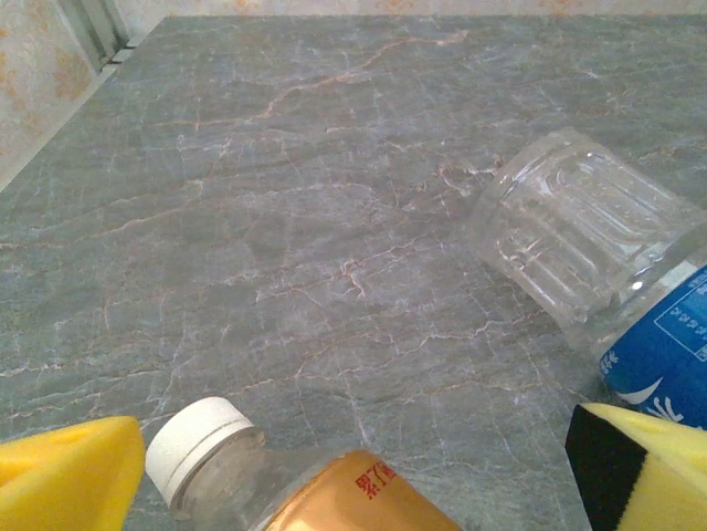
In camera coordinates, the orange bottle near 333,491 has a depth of 9.4cm.
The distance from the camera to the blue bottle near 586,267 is 15.0cm.
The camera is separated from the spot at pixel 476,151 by 26.3cm.
